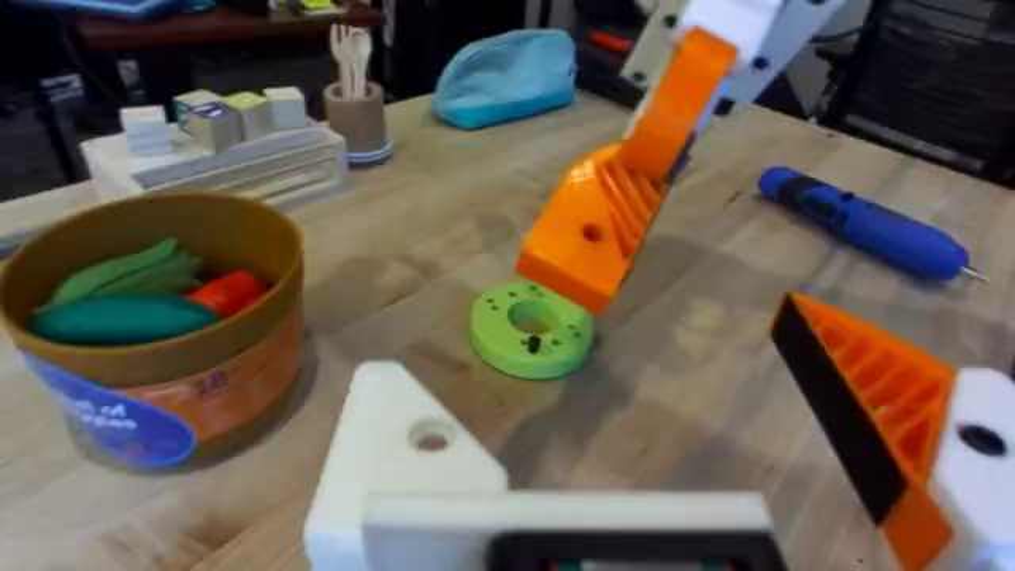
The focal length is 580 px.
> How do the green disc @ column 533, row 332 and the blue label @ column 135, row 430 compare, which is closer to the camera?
the blue label
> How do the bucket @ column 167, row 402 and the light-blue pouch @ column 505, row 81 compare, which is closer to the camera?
the bucket
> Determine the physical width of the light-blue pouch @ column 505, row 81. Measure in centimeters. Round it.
around 10 centimeters
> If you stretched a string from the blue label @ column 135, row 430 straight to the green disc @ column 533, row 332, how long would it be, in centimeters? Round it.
around 25 centimeters
